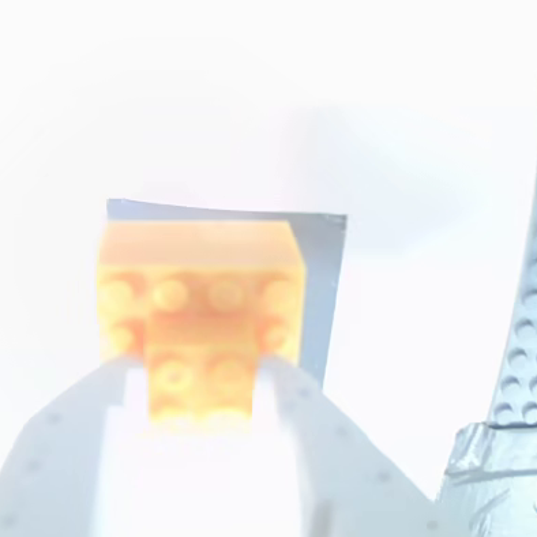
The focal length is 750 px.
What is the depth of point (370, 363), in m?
0.17
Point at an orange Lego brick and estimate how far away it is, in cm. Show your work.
Position in the image: (199, 299)
Opposite edges: (98, 320), (300, 320)
Apparent size = 300 − 98 = 202 px
Physical size ≈ 3.3 cm
Distance = focal length × physical size ÷ apparent size = 750 × 3.3 ÷ 202 = 12.3 cm
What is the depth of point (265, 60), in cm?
14.5
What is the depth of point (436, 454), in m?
0.17
